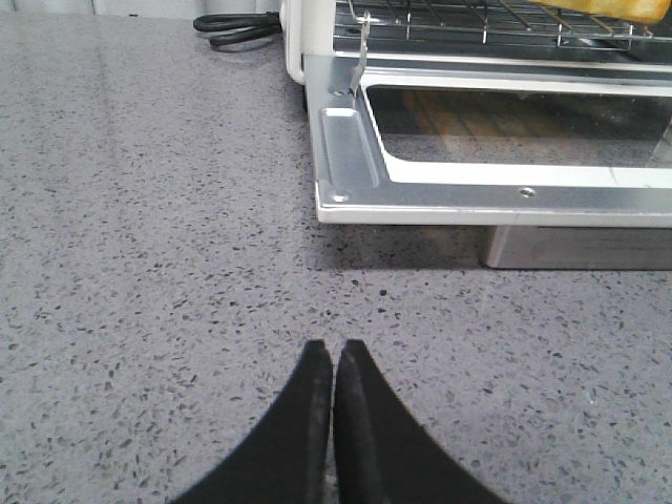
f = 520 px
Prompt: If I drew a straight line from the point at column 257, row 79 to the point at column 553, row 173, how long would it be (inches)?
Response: Straight line: 10.0 inches.

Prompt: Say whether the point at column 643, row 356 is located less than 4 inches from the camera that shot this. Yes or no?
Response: no

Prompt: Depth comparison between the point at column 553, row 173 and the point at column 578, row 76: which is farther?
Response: The point at column 578, row 76.

